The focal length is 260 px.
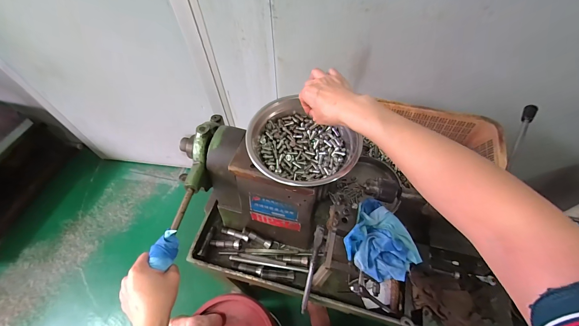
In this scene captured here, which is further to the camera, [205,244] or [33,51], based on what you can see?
[33,51]

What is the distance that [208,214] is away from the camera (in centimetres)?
66.2

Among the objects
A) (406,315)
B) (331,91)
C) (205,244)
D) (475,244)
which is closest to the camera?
(475,244)

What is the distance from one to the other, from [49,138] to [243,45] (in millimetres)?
1446

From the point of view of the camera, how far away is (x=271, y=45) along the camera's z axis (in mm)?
769

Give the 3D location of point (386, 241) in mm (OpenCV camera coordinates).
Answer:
(154, 124, 409)

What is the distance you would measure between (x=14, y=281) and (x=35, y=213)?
36.0cm

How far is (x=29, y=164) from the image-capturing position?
4.748 ft

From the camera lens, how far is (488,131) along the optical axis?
0.666 meters

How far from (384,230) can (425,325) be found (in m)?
0.278

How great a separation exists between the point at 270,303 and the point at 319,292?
0.645 meters

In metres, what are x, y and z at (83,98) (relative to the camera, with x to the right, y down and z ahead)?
(-1.008, -0.316, 1.268)

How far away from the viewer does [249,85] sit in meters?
0.910

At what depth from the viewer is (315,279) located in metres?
0.594

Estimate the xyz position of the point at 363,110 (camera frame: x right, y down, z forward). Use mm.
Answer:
(90, -64, 319)

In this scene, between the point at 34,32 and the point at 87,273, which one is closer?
the point at 34,32

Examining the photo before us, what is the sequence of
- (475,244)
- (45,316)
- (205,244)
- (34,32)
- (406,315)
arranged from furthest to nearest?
(45,316)
(34,32)
(205,244)
(406,315)
(475,244)

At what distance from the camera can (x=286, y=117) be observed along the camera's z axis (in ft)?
1.482

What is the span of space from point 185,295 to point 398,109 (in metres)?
1.241

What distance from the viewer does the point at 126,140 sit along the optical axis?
147.2 centimetres

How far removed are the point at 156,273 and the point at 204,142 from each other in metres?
0.227

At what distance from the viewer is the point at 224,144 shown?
47.0 cm

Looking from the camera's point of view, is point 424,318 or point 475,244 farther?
point 424,318
